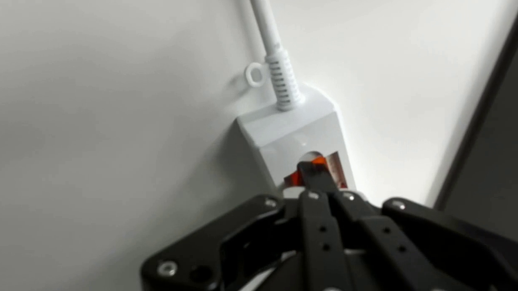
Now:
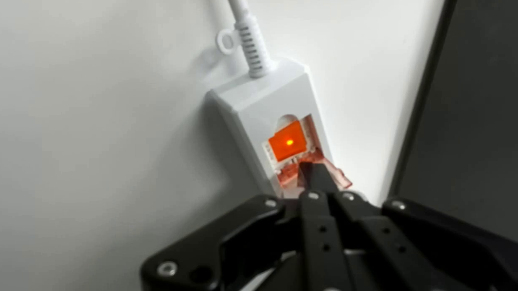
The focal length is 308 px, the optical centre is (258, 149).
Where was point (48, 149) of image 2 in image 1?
[79, 165]
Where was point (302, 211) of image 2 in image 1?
on the gripper
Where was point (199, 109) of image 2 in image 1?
[226, 133]
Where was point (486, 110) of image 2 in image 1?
out of view
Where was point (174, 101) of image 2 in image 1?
[202, 125]
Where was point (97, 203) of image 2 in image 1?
[121, 217]
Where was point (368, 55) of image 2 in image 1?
[411, 85]
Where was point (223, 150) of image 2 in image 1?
[247, 174]
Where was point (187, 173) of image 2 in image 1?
[209, 194]
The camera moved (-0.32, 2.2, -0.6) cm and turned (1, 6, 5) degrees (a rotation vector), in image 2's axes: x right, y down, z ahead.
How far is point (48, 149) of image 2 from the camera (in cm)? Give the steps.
Match in image 1: (79, 165)
Lens distortion: small
With the camera's turn undone = (79, 165) rotated by (-1, -6, -5) degrees = (35, 190)
Disparity in y = 190 − 149 = 41 px
Pixels from centre = 190 − 149 = 41 px
Depth = (focal length × move down − pixels from centre × move ahead) ÷ disparity = (308 × 2.2 − 41 × (-0.6)) ÷ 41 = (677.6 − (-24.6)) ÷ 41 = 702.2 ÷ 41 = 17.1 cm
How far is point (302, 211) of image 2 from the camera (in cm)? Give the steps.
Match in image 1: it moves with the camera, so can't triangulate
Depth by eye ≈ 11.3 cm
